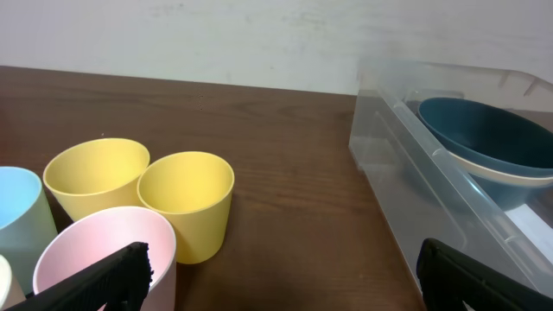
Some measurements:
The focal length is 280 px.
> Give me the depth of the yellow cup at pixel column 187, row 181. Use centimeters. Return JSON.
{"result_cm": 27.4}
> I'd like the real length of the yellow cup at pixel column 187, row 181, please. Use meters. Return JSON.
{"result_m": 0.095}
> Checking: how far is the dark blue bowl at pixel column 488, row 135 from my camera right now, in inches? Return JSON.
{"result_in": 15.8}
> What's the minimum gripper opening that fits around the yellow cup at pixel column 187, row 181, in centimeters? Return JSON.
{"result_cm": 6.3}
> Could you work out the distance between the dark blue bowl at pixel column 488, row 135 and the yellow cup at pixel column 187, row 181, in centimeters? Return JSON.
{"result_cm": 41.7}
